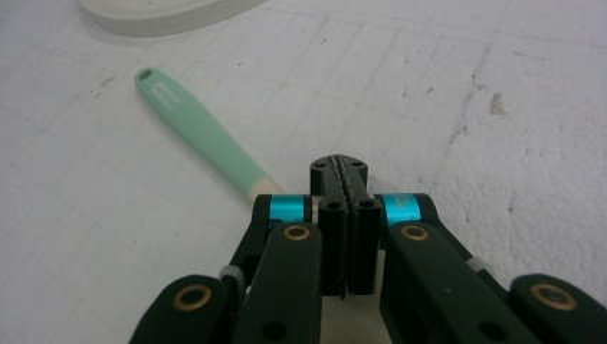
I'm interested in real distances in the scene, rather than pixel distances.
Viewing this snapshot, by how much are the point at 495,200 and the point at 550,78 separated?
0.193 ft

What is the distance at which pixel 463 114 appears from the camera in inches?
4.75

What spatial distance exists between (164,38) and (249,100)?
88mm

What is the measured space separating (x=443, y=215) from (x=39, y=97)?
23.4cm

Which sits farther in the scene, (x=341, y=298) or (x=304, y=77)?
(x=304, y=77)

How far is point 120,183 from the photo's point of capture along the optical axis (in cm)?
14.2

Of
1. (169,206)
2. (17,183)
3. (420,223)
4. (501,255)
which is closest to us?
(420,223)

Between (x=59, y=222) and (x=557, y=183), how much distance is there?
0.20 metres

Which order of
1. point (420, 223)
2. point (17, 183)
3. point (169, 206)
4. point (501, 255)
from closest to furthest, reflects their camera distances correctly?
point (420, 223) → point (501, 255) → point (169, 206) → point (17, 183)

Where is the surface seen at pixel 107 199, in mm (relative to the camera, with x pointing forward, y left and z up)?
(139, 88, -12)

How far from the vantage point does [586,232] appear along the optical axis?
0.09m

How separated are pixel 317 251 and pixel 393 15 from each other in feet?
0.46

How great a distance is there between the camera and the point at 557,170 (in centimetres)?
10.3

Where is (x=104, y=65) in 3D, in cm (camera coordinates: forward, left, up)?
(19.2, 12.3, 6.6)

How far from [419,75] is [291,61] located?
0.06 meters

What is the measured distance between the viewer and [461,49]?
13.7 centimetres

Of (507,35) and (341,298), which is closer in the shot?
(341,298)

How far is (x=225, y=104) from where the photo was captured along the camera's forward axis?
15.2 centimetres

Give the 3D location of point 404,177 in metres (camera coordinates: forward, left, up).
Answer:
(0.113, -0.037, -0.002)

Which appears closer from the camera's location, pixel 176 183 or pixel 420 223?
pixel 420 223

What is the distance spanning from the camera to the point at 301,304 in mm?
51

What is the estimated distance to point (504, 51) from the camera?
0.431 feet

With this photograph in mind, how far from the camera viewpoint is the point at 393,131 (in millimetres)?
124
